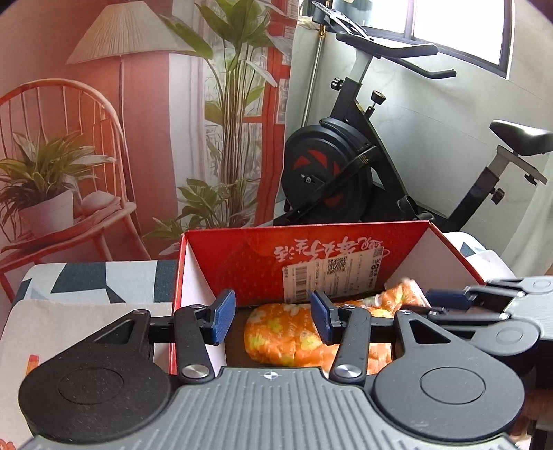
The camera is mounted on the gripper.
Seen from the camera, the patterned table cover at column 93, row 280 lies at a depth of 33.3 centimeters.
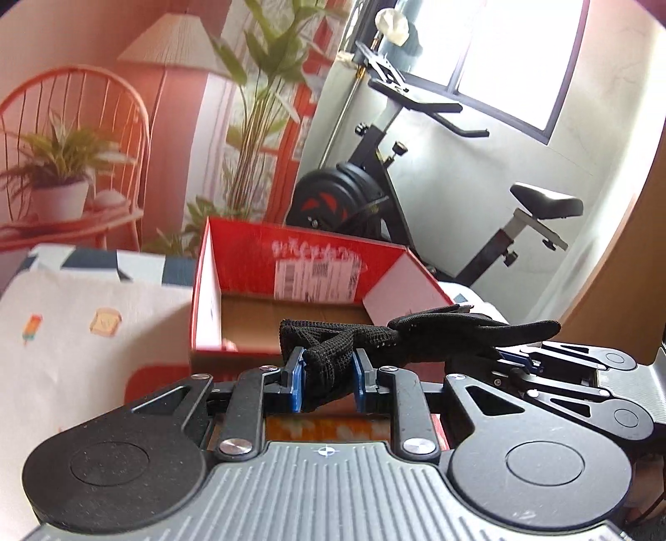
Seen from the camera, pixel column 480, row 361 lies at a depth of 17.7 centimeters.
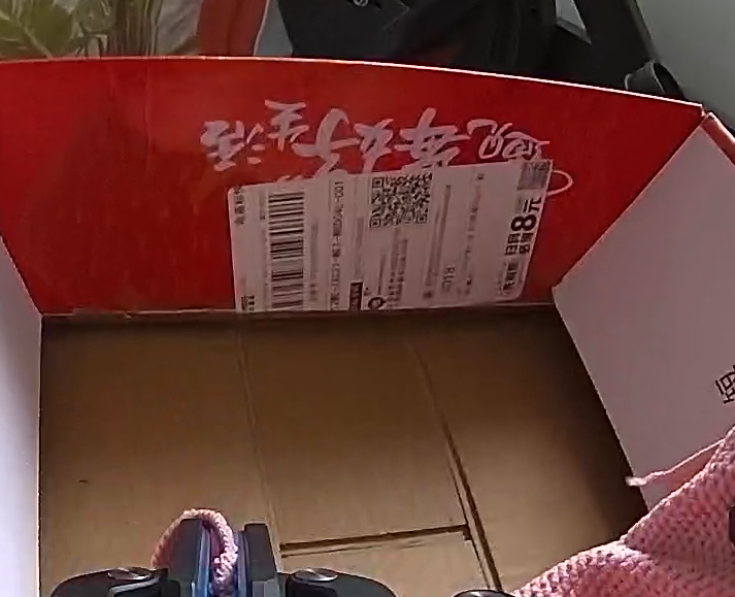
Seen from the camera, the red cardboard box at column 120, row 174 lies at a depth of 25.4 centimeters.
